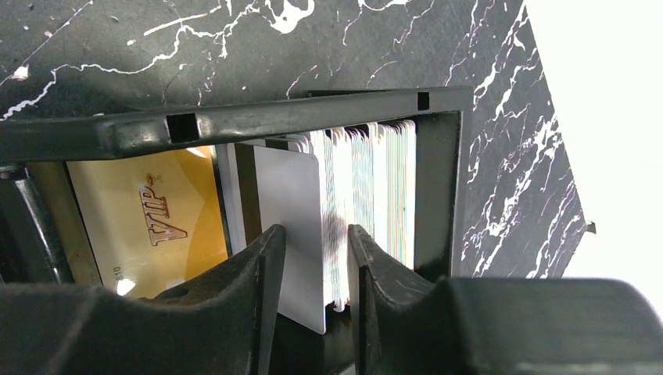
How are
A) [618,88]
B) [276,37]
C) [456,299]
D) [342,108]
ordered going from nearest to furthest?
[456,299] < [342,108] < [276,37] < [618,88]

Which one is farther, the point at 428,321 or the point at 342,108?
the point at 342,108

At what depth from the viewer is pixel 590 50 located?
11.95 inches

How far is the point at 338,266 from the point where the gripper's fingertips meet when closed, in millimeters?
20

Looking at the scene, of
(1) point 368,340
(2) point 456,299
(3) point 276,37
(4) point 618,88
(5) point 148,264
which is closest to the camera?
(2) point 456,299

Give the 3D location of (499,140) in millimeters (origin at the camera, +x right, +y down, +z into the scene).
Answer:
(159, -48, 319)

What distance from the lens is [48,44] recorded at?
123 millimetres

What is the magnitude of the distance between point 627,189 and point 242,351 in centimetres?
50.7

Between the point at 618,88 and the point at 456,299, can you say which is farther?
the point at 618,88

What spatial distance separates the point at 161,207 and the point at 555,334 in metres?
0.15

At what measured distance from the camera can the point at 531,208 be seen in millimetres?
391

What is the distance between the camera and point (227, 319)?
6.6 centimetres

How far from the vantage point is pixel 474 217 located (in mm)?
324

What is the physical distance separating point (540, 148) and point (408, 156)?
28.7 cm

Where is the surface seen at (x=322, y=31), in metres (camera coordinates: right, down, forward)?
(-0.005, -0.088, 0.186)

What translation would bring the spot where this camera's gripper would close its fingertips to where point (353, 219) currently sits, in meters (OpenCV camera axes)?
(0.017, -0.005, 0.001)

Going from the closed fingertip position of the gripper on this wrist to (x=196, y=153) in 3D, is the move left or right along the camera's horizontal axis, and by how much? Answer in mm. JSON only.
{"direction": "left", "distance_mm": 52}

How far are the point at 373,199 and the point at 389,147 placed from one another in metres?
0.03

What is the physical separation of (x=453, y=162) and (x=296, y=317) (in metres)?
0.10

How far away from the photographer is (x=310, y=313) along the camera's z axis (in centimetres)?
15.1

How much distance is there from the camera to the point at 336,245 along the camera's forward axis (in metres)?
0.15

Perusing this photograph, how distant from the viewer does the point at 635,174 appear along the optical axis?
15.10 inches

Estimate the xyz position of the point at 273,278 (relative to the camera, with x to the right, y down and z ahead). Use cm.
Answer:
(-2.0, 3.0, 11.6)

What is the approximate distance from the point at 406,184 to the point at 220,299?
0.12m

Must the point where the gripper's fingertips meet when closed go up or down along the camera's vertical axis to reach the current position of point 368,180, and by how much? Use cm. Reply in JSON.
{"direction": "up", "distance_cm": 2.2}

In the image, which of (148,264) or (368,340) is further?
(148,264)

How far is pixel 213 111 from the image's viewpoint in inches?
3.36
